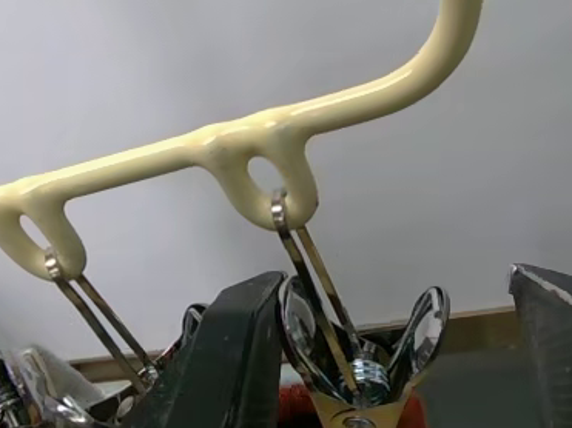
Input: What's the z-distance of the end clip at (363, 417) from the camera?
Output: 4.5 in.
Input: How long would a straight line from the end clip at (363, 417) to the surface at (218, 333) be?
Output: 1.9 in.
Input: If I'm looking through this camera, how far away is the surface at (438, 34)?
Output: 3.7 in.
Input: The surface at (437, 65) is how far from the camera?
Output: 3.8 in.
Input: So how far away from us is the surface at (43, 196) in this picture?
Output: 5.3 in.
